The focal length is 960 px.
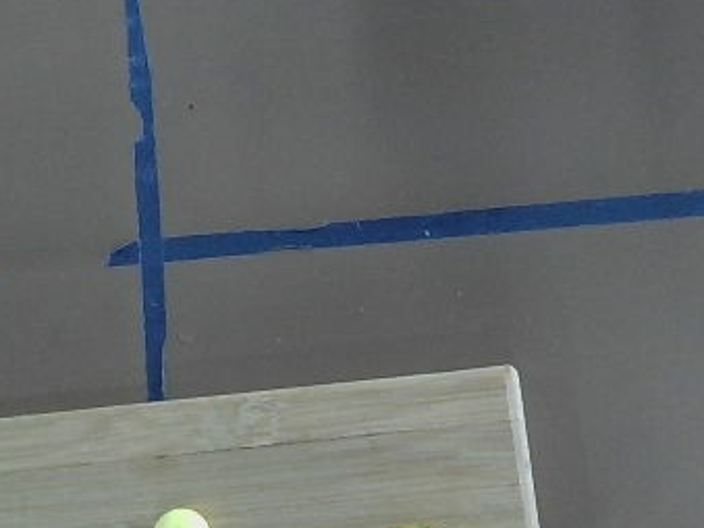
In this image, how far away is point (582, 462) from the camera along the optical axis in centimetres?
36.8

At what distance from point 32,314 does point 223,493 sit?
11.2cm

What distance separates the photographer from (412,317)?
0.378 m

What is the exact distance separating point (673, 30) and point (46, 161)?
260 millimetres

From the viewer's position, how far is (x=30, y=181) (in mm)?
407

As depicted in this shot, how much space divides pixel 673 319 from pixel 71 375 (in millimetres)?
242

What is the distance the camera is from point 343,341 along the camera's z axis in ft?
1.258

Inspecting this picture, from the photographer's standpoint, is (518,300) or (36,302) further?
(36,302)

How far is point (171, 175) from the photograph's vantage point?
15.56 inches

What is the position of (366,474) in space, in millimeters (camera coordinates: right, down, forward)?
(6, 78, 366)

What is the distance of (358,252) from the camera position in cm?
38.2

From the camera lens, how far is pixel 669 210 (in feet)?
1.180

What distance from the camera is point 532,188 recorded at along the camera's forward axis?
369 millimetres

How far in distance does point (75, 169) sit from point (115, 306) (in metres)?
0.060

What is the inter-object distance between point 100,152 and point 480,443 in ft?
0.635

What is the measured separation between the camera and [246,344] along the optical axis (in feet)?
1.282

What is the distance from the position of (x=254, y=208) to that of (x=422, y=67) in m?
0.088

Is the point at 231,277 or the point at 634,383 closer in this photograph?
the point at 634,383

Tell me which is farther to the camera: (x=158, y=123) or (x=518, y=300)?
(x=158, y=123)

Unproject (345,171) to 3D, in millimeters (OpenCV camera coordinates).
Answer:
(-2, -37, 382)

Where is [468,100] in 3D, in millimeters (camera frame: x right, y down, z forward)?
(46, -64, 373)
